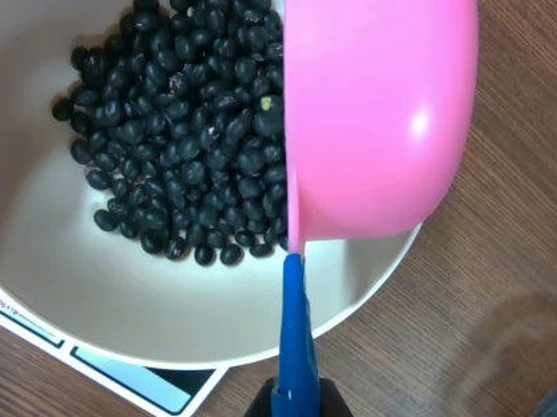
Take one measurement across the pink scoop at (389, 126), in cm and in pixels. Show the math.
Physical span ~ 4.2 cm
Edge pixels: (286, 126), (468, 126)
Span in pixels = 468 - 286 = 182 px
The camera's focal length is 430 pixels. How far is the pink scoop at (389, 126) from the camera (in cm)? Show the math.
Distance = focal length * physical span / span in pixels = 430 * 4.2 / 182 = 9.9 cm
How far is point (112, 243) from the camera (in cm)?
19.0
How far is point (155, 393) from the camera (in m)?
0.237
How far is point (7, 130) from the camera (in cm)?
16.0
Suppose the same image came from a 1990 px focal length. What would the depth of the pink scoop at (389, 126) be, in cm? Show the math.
Distance = focal length * physical span / span in pixels = 1990 * 4.2 / 182 = 45.9 cm
